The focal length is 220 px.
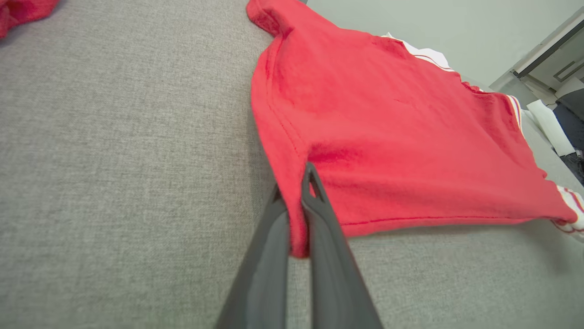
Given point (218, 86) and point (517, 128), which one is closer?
point (218, 86)

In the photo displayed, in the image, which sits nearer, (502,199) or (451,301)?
(451,301)

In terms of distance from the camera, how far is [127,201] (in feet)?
0.348

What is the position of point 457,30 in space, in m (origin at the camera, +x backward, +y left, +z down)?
(-0.737, -0.568, -0.437)

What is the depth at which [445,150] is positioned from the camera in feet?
0.733

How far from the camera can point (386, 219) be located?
152 millimetres

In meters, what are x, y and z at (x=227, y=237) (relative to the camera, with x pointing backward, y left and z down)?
(-0.115, 0.033, 0.041)

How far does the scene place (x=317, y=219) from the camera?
0.244ft

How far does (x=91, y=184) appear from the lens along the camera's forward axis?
10.4cm

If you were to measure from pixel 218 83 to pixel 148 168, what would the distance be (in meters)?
0.082

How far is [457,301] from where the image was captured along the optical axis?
0.489 ft

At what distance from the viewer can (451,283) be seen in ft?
0.505

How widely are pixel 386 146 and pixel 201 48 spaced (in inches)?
6.78

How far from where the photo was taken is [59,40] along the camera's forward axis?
0.141 m

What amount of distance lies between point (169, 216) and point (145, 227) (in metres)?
0.011

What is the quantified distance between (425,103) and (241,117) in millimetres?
233

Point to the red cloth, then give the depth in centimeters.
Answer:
[388,128], 20.9 centimeters

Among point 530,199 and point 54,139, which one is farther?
point 530,199
